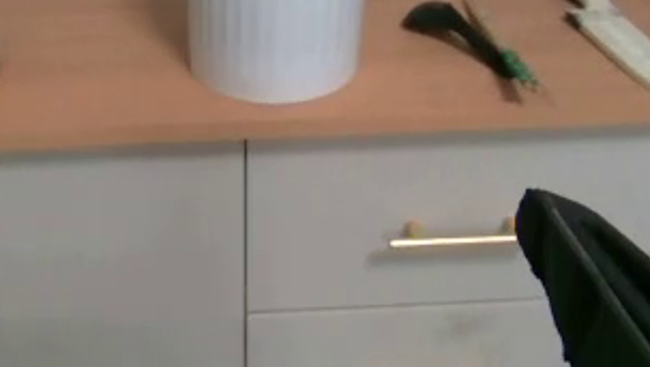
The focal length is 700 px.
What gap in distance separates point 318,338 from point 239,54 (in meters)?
0.320

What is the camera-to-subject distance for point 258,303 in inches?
26.44

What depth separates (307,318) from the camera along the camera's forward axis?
69.9 centimetres

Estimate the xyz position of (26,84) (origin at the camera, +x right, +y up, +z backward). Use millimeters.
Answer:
(-248, 84, -560)

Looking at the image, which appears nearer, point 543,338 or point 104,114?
point 104,114

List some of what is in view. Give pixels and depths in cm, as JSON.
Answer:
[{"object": "drawers", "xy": [464, 314], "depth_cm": 73.7}]

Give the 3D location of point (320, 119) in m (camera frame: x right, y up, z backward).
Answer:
(-0.005, 0.049, -0.547)

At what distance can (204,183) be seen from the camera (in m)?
0.571

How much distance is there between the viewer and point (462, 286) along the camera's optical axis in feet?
2.328

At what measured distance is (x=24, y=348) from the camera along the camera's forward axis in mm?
668

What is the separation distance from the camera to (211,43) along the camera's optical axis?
21.55 inches

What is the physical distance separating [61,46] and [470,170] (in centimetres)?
37.8

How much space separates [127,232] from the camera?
59.0cm

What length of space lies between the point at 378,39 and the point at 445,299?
0.856ft

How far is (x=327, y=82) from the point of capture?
557 mm

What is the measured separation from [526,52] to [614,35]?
0.077 metres

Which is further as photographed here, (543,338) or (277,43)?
(543,338)
